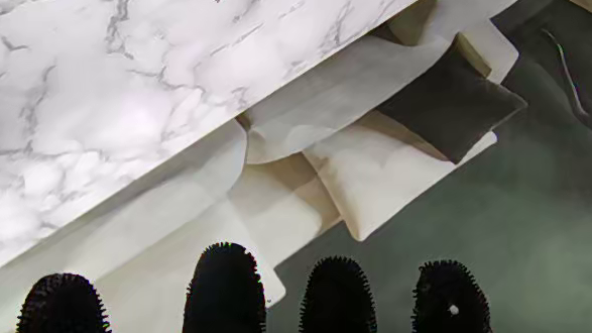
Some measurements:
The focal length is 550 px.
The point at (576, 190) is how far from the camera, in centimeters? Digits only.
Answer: 86.8
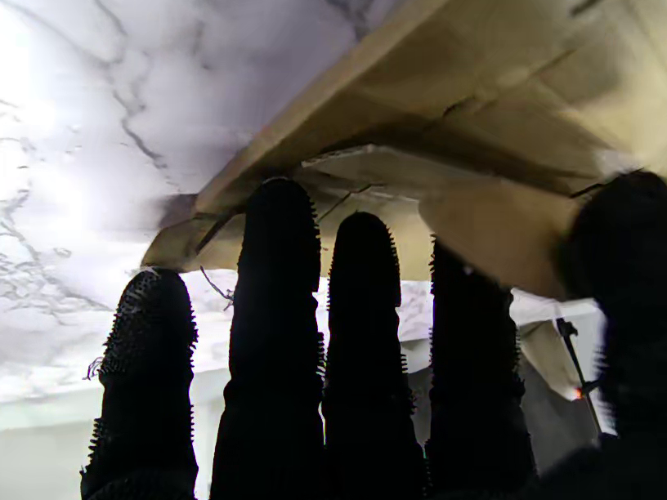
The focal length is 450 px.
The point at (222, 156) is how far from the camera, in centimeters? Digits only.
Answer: 10.8
